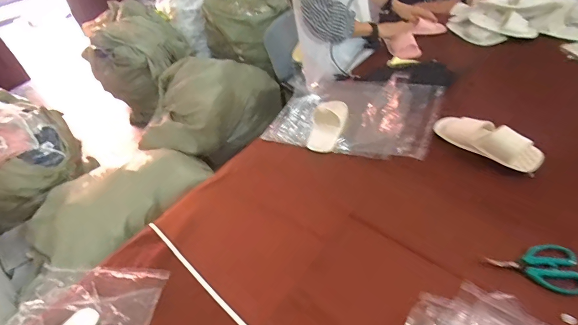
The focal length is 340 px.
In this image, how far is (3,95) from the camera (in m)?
2.149

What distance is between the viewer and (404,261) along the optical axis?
670 millimetres

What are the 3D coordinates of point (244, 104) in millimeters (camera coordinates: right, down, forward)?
(-285, -366, 2149)

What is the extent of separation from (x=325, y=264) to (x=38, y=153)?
1818 millimetres

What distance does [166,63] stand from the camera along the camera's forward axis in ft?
7.997

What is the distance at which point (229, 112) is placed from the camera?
6.909 ft

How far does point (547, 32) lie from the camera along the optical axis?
126.9cm

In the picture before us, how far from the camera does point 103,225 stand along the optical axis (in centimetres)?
149.2

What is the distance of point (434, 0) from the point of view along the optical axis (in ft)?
6.806

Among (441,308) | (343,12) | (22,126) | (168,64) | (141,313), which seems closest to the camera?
(441,308)

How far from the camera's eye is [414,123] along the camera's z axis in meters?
0.925

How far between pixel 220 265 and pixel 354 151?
46.4 centimetres

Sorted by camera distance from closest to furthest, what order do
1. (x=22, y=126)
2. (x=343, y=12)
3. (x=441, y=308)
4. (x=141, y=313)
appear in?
(x=441, y=308), (x=141, y=313), (x=343, y=12), (x=22, y=126)

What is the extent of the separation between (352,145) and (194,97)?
135.8cm

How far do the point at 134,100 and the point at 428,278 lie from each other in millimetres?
2360

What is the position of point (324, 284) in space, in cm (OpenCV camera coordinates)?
(6.9, 23.5, 65.2)

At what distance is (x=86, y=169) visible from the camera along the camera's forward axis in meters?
2.216

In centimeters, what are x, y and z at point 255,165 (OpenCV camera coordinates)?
(-8.8, 0.8, 89.9)

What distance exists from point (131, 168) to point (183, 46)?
1.412 m

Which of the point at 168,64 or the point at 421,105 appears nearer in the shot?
the point at 421,105

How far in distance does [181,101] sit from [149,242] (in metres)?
1.380

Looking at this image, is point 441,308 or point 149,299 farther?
point 149,299

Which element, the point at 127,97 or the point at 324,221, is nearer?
the point at 324,221
